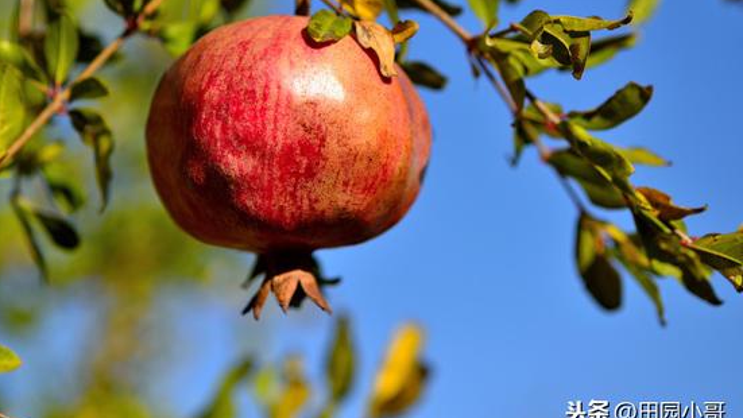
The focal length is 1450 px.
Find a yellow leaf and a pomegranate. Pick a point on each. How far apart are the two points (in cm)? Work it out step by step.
Yellow leaf: at (399, 375), depth ≈ 61.9 cm
Pomegranate: at (285, 147), depth ≈ 43.9 cm
Gap across the image ≈ 10.7 cm
Depth gap = 61.9 - 43.9 = 18.0 cm
Straight-line distance = √(gap across the image² + depth gap²) = √(10.7² + 18.0²) = 20.9 cm
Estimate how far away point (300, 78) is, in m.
0.442
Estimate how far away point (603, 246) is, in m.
0.551
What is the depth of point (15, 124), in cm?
50.1
